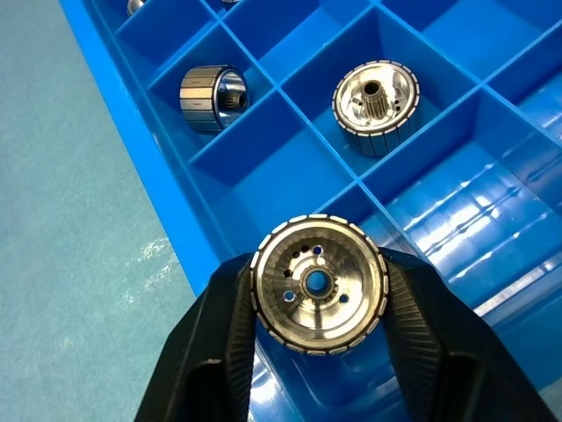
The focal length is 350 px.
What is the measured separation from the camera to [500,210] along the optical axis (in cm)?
13.2

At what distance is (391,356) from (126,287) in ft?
0.530

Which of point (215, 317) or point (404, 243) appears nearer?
point (215, 317)

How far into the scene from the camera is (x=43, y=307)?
0.725ft

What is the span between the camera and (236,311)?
7.5 cm

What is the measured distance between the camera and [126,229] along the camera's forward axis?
21.1 centimetres

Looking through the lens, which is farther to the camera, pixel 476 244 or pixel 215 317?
pixel 476 244

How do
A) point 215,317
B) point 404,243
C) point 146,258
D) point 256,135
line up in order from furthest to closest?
point 146,258 → point 256,135 → point 404,243 → point 215,317

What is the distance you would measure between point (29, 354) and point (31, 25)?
29.6 centimetres

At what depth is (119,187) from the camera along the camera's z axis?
223 millimetres

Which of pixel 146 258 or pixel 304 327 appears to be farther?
pixel 146 258

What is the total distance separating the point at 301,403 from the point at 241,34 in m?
0.171

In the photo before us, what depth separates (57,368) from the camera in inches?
7.96

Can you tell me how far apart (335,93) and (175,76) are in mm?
84

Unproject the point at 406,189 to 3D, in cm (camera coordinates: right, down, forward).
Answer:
(5.3, -1.0, 14.7)

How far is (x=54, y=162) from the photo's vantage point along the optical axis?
0.843 feet

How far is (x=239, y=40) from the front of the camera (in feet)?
0.545

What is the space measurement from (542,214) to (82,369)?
239mm

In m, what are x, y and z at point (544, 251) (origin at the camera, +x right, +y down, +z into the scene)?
(0.094, 0.014, 0.122)

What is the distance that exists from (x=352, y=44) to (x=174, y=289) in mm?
150

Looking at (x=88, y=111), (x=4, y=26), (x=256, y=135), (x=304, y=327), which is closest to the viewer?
(x=304, y=327)

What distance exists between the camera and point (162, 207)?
127mm

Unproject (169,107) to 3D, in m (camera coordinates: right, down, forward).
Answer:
(-0.059, -0.055, 0.179)
